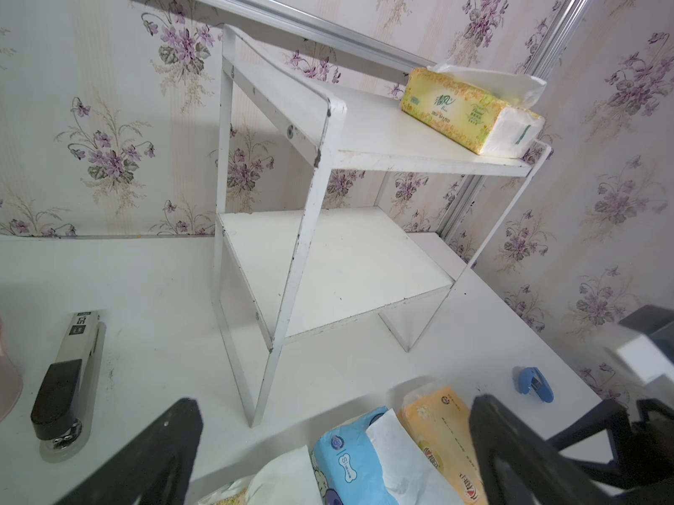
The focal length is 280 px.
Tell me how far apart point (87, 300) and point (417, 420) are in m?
0.489

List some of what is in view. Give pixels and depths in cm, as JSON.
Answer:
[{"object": "stapler", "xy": [65, 376], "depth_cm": 28.7}, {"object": "white shelf", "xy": [323, 153], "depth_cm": 15.6}, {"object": "small blue clip", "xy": [530, 381], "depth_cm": 52.0}]

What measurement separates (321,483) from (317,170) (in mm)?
319

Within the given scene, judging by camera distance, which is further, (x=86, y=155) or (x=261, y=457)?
(x=86, y=155)

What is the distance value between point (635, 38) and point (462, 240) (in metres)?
0.554

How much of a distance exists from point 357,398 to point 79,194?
21.29 inches

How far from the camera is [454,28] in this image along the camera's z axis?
57.0cm

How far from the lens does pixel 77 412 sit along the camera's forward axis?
0.302m

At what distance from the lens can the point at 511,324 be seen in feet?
2.183

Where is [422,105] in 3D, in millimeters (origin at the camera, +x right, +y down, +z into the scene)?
(97, -155, 318)

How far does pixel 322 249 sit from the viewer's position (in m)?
0.382

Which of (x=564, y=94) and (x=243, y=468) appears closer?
(x=243, y=468)

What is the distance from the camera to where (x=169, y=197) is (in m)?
0.535

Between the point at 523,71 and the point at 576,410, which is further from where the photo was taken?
the point at 523,71

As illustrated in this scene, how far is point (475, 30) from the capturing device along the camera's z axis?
594mm

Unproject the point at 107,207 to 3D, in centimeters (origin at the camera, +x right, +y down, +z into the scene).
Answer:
(-40.2, -7.4, 49.8)

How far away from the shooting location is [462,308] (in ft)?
2.160

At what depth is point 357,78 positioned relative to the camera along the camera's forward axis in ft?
1.800
